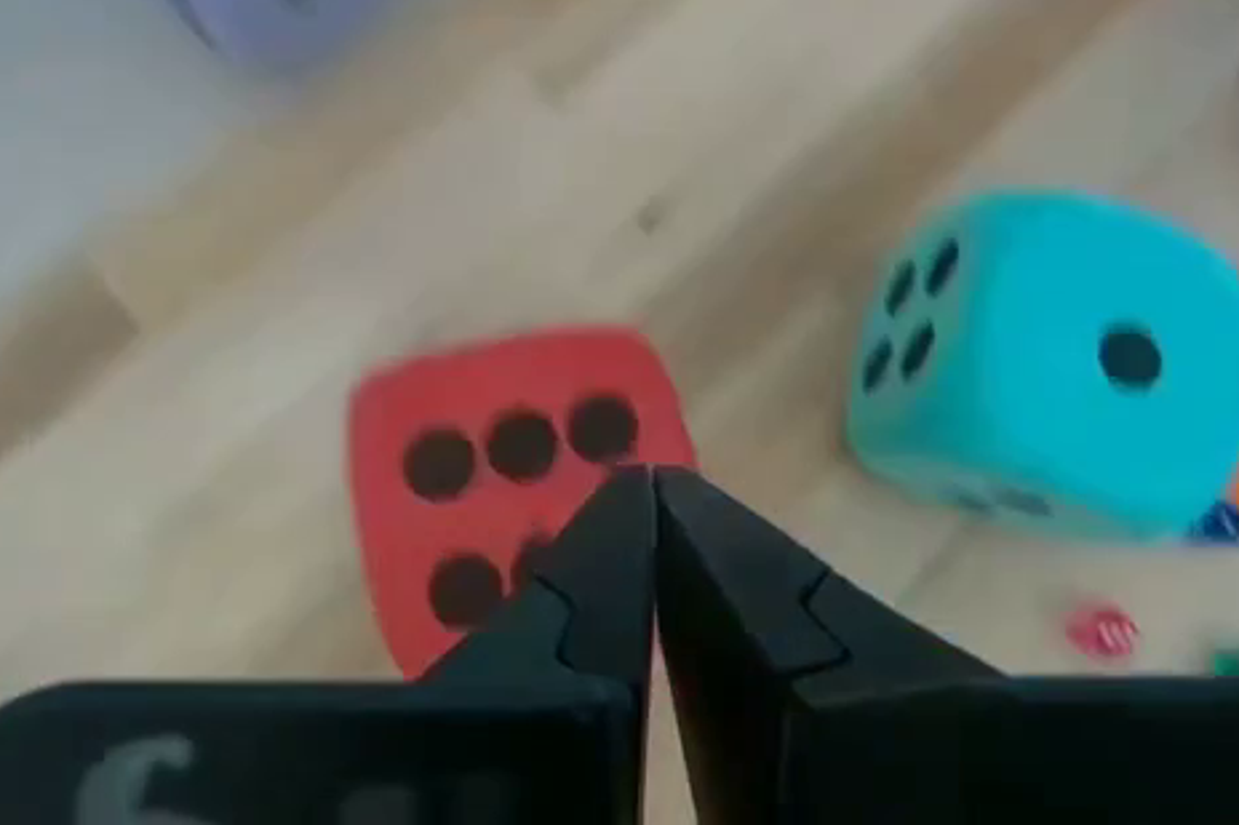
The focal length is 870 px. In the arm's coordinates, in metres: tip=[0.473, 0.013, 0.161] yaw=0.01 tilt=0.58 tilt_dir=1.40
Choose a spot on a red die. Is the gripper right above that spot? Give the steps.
Red die: at (495, 492)
Spot straight below the gripper: (553, 528)
Offset right in the image ≈ -0.019 m
Offset up in the image ≈ 0.006 m
Image right, in the arm's axes = (cos(yaw), sin(yaw)) = (cos(0.01), sin(0.01)) = (1.000, 0.010)
Image up, in the arm's axes = (-sin(yaw), cos(yaw)) = (-0.010, 1.000)
Move = offset right × image right + offset up × image up = -0.019 × (1.000, 0.010) + 0.006 × (-0.010, 1.000) = (-0.019, 0.006) m
New position = tip + move = (0.473, 0.013) + (-0.019, 0.006) = (0.454, 0.019) m
Length of the move = √((-0.019)² + 0.006²) = 0.01992 m
Lined up (within 0.02 m)? 0.01992 < 0.02, so yes
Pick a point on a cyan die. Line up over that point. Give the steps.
Cyan die: at (1056, 359)
Spot straight below the gripper: (553, 528)
Offset right in the image ≈ 0.117 m
Offset up in the image ≈ 0.040 m
Image right, in the arm's axes = (cos(yaw), sin(yaw)) = (cos(0.01), sin(0.01)) = (1.000, 0.010)
Image up, in the arm's axes = (-sin(yaw), cos(yaw)) = (-0.010, 1.000)
Move = offset right × image right + offset up × image up = 0.117 × (1.000, 0.010) + 0.040 × (-0.010, 1.000) = (0.117, 0.041) m
New position = tip + move = (0.473, 0.013) + (0.117, 0.041) = (0.590, 0.054) m
Length of the move = √(0.117² + 0.041²) = 0.124 m
Lined up already (within 0.02 m)? 0.124 ≥ 0.02, so no
